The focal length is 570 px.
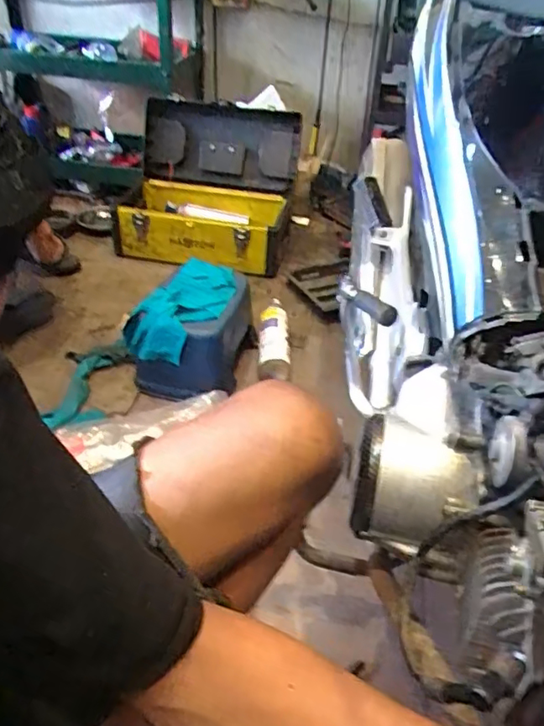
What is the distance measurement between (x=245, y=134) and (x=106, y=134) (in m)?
0.923

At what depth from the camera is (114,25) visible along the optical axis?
224.1 cm

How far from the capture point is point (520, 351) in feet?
1.606

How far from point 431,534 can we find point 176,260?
1.280 m

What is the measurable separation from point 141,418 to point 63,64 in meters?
1.583

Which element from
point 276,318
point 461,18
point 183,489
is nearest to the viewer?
point 183,489

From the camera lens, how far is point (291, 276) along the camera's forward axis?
1.535 metres

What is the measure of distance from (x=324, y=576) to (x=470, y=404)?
41.8 cm

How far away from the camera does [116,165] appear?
202.6 centimetres

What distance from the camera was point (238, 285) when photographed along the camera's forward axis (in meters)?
1.192

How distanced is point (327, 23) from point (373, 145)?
2.901 ft

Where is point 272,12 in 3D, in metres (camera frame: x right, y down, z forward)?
(0.001, -1.247, 2.035)

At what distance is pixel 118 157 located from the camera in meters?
2.007

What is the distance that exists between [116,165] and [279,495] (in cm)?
184.7

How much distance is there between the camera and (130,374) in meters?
1.195

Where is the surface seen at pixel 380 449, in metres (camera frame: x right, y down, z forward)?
(0.107, 0.086, 0.564)

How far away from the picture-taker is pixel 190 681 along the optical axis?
13.19 inches

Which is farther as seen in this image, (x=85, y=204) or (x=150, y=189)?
(x=85, y=204)

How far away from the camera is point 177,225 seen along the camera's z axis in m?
1.566

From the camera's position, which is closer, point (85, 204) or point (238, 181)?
point (238, 181)

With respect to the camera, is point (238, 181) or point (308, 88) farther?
point (308, 88)

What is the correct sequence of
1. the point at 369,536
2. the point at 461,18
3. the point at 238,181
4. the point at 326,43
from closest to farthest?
1. the point at 369,536
2. the point at 461,18
3. the point at 238,181
4. the point at 326,43

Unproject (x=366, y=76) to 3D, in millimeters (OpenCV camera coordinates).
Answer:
(291, -884, 1763)
